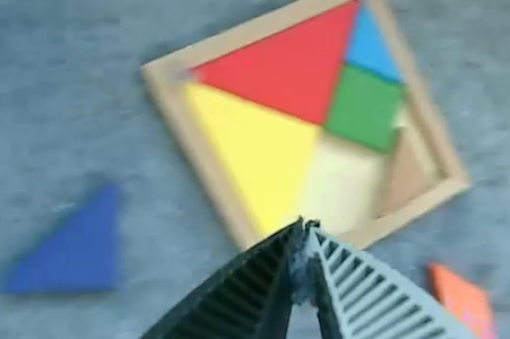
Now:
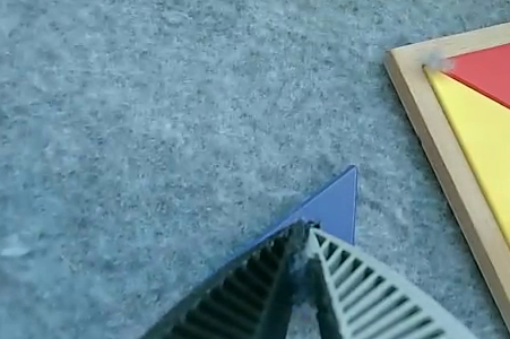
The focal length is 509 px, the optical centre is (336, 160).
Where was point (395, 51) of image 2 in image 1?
[150, 65]
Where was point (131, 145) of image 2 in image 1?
out of view
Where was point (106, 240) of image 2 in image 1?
out of view
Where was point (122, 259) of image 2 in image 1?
out of view
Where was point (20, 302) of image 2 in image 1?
out of view
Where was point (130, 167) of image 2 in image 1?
out of view
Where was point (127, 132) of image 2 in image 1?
out of view
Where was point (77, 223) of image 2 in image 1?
out of view
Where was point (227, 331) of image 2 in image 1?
on the gripper
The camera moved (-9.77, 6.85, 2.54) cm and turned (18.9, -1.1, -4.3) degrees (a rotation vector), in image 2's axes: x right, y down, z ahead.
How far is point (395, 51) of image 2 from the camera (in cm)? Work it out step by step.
In image 1: (150, 65)
Lens distortion: small
With the camera's turn undone = (150, 65) rotated by (-18.9, 1.1, 4.3) degrees = (164, 221)
Disparity in x = 164 − 395 = -231 px
Pixels from centre = 164 − 336 = -172 px
Depth = (focal length × move right − pixels from centre × move ahead) ÷ disparity = (509 × (-9.77) − (-172) × 2.54) ÷ (-231) = (-4972.93 − (-436.88)) ÷ (-231) = -4536.05 ÷ (-231) = 19.6 cm
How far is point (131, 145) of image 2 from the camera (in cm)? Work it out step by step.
In image 1: out of view, so can't triangulate
Estimated depth ≈ 16.0 cm
